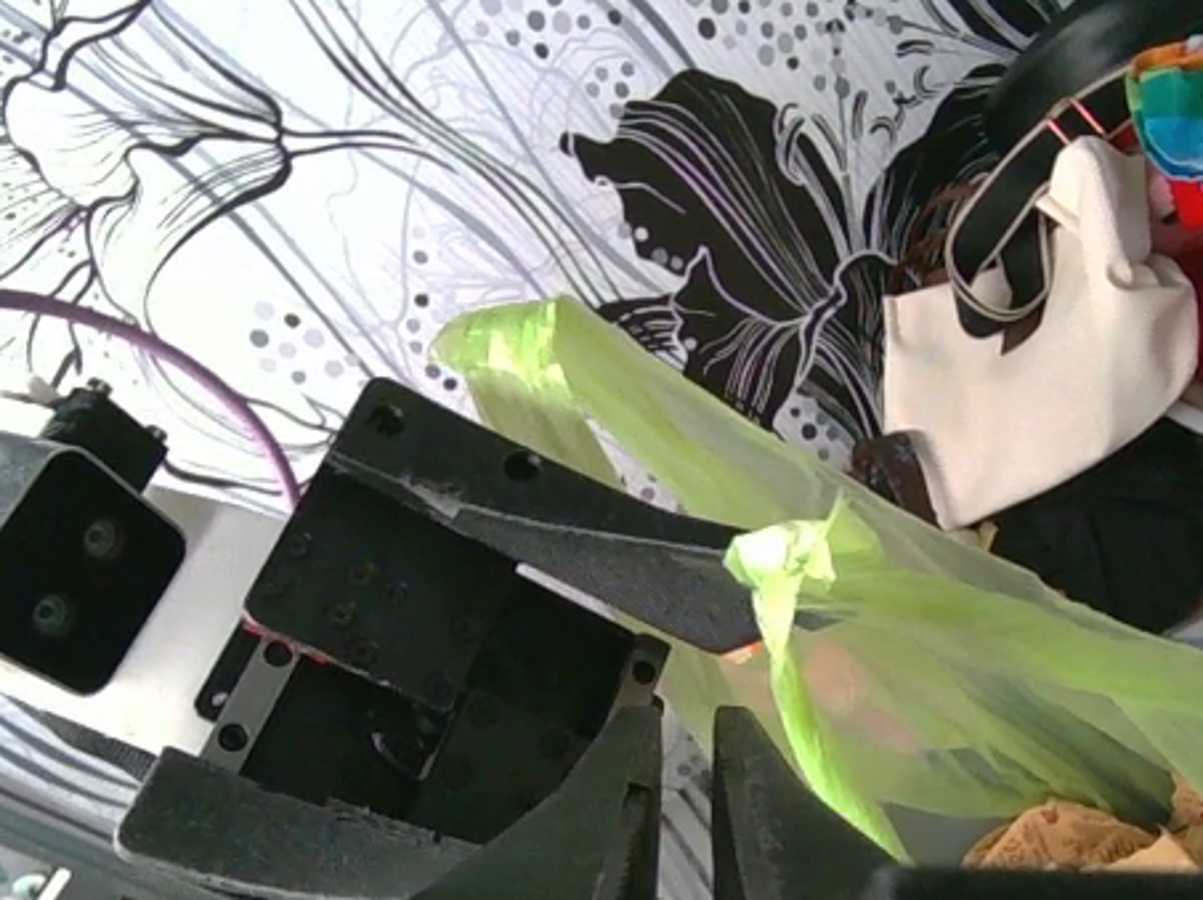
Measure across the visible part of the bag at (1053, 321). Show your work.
Real size ≈ 25.2 cm
Opposite edges: (885, 422), (1161, 257)
Size in the image = sqrt((1161 - 885)^2 + (422 - 257)^2) = 322 px
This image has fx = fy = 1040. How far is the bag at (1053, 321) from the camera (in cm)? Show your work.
Depth = focal length * real size / size in the image = 1040 * 25.2 / 322 = 81.4 cm
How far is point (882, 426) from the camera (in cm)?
94.4
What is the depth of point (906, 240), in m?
0.896
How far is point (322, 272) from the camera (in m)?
0.718
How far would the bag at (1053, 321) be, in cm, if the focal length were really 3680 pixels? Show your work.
Depth = focal length * real size / size in the image = 3680 * 25.2 / 322 = 288.0 cm
